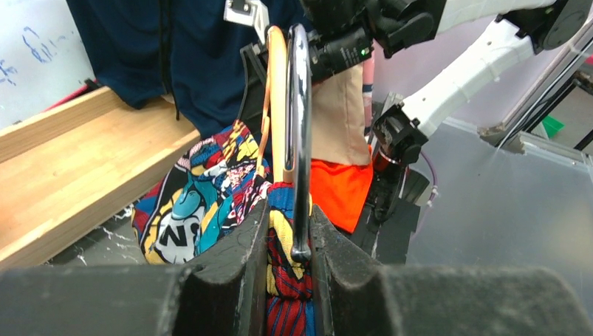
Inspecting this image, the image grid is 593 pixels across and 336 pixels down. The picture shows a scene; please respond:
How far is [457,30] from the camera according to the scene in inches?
27.18

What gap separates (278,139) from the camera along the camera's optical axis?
148 mm

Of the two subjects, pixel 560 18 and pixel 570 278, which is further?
pixel 570 278

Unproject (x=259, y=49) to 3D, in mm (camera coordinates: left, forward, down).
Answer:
(42, 359, -134)

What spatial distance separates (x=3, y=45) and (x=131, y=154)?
0.287 meters

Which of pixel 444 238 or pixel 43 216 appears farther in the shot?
pixel 444 238

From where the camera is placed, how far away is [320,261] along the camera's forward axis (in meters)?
0.077

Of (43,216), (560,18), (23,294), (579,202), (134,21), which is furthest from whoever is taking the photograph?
(579,202)

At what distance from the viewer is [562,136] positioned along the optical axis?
6.647 ft

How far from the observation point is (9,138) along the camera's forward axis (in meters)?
0.529

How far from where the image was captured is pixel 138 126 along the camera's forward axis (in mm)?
636

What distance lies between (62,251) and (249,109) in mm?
346

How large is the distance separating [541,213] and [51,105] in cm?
100.5

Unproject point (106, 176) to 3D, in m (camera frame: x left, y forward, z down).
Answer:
(0.329, 0.547, 0.015)

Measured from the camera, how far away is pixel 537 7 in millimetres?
427

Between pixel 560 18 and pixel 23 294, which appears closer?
pixel 23 294

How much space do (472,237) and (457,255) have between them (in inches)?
2.31

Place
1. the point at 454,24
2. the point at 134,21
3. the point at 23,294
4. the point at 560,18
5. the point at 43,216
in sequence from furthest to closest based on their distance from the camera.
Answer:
the point at 134,21 > the point at 43,216 > the point at 560,18 > the point at 454,24 > the point at 23,294

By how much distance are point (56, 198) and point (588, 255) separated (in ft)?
3.110

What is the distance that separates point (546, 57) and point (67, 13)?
97.9 centimetres

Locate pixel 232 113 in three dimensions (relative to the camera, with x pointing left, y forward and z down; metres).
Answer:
(0.121, 0.607, -0.104)

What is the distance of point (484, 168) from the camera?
0.715 m

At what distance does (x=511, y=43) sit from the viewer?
1.526 feet
